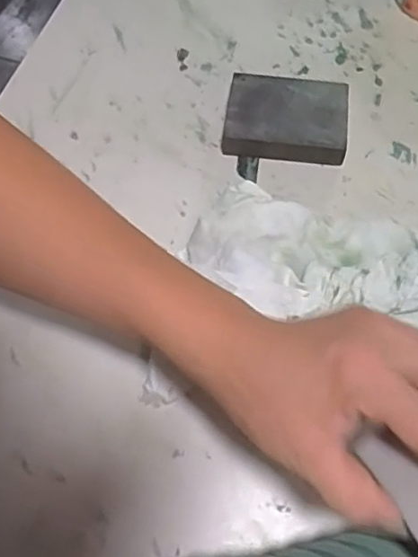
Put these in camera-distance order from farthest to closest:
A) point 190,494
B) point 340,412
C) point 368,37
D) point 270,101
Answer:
1. point 368,37
2. point 270,101
3. point 190,494
4. point 340,412

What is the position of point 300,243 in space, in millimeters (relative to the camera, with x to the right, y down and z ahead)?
(64, -25, 430)

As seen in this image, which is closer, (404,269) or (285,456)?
(285,456)

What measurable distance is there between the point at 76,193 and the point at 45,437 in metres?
0.171

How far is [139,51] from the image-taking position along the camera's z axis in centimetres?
54.7

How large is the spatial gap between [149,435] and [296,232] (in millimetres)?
164

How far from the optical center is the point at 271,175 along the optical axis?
1.615 ft

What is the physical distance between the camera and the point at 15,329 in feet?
1.491

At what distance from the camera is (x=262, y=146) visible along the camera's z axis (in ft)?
1.598

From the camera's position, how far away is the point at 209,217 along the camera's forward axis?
0.439m

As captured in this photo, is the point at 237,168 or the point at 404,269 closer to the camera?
the point at 404,269

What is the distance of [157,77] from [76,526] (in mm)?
352

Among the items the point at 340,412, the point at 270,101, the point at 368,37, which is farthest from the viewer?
the point at 368,37

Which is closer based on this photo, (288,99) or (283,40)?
(288,99)

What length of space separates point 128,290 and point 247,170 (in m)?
0.210

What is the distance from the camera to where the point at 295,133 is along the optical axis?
1.571 feet

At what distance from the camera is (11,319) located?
45.7 cm

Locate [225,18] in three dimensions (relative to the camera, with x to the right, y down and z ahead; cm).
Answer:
(1.4, -24.9, 56.7)

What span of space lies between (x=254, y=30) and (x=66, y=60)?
0.175 metres

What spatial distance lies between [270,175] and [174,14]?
0.200 meters

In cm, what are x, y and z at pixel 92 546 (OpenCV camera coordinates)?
(-6.8, 15.8, 40.7)

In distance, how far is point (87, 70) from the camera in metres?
0.539

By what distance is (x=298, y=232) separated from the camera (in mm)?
427
